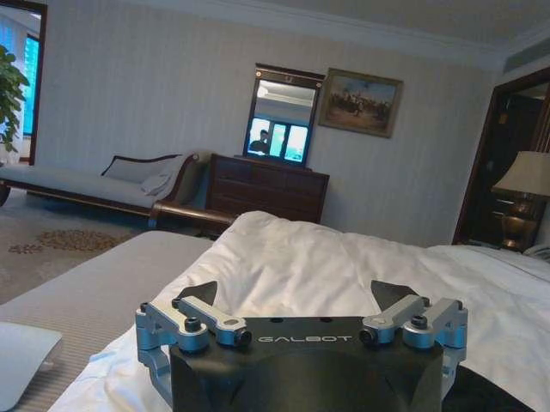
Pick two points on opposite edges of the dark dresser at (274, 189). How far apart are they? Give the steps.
True span: about 112.8 cm
Edge pixels: (210, 182), (324, 195)
Apparent span = sqrt((324 - 210)^2 + (195 - 182)^2) = 115 px
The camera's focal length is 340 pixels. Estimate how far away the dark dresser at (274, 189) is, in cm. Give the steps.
Distance = focal length * true span / apparent span = 340 * 112.8 / 115 = 333.5 cm
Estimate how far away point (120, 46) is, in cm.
365.8
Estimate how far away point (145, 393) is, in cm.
38.6
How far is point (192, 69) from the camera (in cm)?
365.9
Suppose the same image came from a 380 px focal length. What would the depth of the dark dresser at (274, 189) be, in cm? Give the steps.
Distance = focal length * true span / apparent span = 380 * 112.8 / 115 = 372.7 cm
